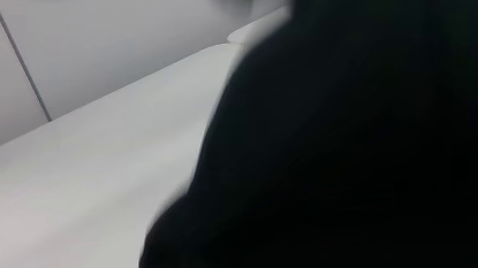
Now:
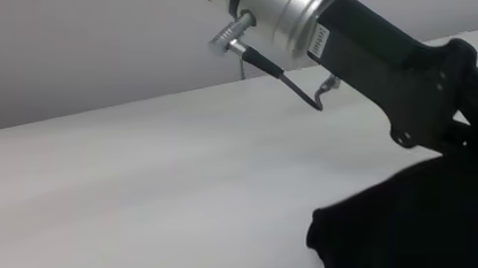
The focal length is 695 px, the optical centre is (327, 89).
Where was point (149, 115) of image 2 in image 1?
out of view
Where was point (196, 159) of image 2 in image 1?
out of view
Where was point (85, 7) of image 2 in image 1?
out of view
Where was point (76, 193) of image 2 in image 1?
out of view
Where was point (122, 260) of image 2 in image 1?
out of view
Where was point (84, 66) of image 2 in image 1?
out of view
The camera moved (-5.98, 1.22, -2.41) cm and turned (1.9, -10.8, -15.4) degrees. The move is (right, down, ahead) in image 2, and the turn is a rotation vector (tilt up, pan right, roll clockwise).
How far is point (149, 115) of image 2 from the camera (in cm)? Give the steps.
In image 1: out of view, so can't triangulate
Depth ≈ 71.4 cm
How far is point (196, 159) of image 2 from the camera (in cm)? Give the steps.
In image 1: out of view, so can't triangulate
Depth ≈ 58.6 cm
